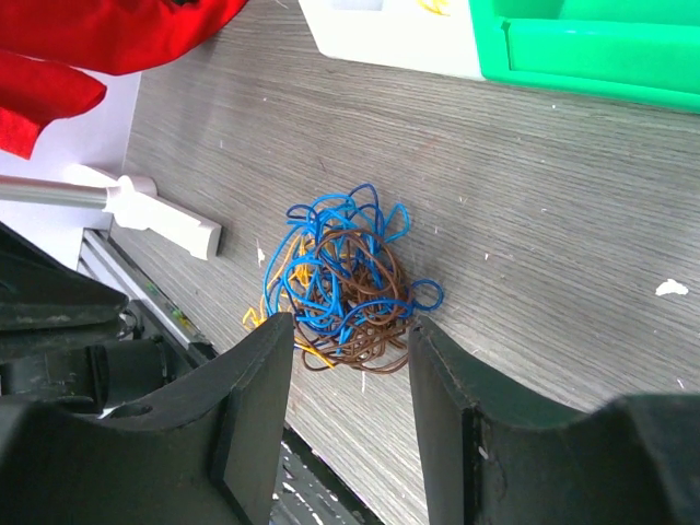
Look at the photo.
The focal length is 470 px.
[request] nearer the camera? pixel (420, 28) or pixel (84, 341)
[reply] Pixel (84, 341)
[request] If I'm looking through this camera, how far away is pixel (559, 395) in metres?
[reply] 0.215 m
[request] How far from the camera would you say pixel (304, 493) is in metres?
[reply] 0.333 m
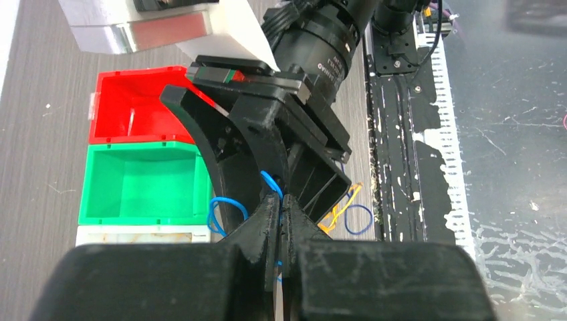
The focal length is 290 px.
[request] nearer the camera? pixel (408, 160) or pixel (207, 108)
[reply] Pixel (207, 108)
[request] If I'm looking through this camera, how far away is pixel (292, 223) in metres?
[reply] 0.098 m
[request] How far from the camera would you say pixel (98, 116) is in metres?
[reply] 0.446 m
